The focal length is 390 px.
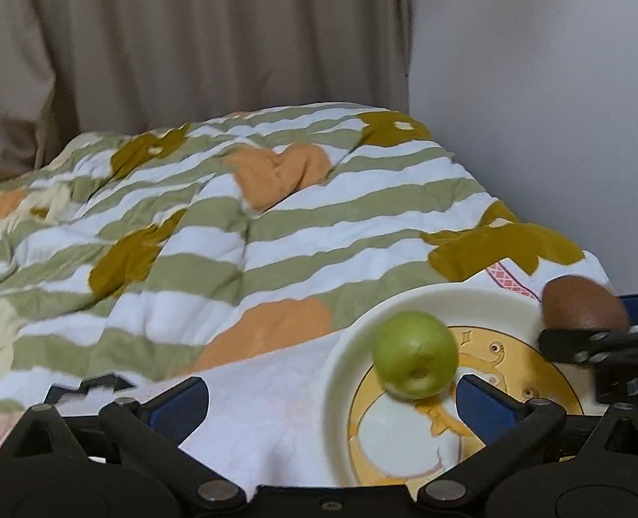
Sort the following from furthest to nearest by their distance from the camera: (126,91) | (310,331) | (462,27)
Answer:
(126,91) > (462,27) > (310,331)

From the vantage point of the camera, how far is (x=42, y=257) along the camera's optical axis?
2.084 feet

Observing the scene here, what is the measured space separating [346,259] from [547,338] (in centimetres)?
40.9

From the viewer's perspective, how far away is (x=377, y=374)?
219 mm

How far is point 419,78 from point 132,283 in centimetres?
101.7

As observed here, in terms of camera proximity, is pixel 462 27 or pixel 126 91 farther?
pixel 126 91

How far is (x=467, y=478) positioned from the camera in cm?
6.1

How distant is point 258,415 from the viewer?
229mm

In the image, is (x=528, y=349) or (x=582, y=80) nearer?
(x=528, y=349)

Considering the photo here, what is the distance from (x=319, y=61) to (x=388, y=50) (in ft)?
0.79

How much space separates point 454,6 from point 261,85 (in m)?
0.67

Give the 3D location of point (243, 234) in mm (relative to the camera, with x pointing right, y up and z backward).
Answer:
(-131, 44, -659)

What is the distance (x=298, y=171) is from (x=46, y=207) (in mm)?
621

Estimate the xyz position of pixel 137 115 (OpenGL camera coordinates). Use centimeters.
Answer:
(-60.5, 48.9, -112.8)

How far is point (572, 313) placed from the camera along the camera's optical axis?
0.563 feet

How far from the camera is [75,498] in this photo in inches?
1.87

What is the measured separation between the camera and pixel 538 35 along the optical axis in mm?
611

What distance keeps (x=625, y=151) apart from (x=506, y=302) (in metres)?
0.54

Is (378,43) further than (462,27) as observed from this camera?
Yes

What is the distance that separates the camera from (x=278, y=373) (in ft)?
0.85

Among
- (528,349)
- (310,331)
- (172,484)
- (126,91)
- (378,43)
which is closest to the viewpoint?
(172,484)

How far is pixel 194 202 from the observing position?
2.199 feet

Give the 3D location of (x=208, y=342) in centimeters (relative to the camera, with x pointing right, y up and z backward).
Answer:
(-14.7, -10.9, -49.1)
